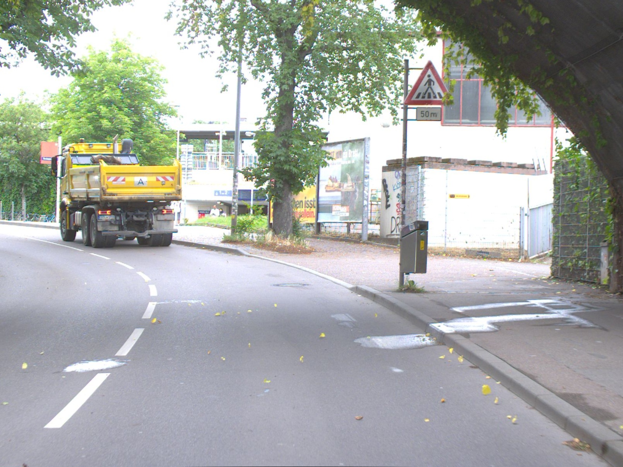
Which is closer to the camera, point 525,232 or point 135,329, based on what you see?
point 135,329

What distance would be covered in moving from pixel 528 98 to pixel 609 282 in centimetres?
368

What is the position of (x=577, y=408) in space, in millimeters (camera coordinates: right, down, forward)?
(1930, 1257, 9717)

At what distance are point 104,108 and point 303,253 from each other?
3875 centimetres

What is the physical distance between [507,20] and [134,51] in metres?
56.4

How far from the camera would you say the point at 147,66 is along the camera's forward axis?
73559 millimetres

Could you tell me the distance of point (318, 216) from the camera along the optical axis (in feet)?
150

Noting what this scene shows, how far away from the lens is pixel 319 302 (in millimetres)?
21253

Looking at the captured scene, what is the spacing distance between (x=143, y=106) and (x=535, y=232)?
41.4m

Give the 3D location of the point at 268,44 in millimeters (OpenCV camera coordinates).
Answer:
(-1276, -5547, 39478)

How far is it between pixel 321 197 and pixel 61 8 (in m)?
17.2

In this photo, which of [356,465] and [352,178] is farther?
[352,178]

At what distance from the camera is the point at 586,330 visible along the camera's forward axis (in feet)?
50.2

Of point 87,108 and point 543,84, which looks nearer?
point 543,84

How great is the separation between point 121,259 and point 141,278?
8.27 metres

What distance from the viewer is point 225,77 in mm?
39996

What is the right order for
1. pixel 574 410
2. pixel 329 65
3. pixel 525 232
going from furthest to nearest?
pixel 525 232 > pixel 329 65 > pixel 574 410

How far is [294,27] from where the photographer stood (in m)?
37.2

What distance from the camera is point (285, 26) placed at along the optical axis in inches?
1447

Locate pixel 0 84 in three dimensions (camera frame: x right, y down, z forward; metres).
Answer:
(-8.42, -4.01, 35.98)

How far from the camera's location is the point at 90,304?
21107 millimetres

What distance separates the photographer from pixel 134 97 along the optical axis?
7431 cm

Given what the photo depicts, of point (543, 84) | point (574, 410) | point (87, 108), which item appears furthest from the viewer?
point (87, 108)
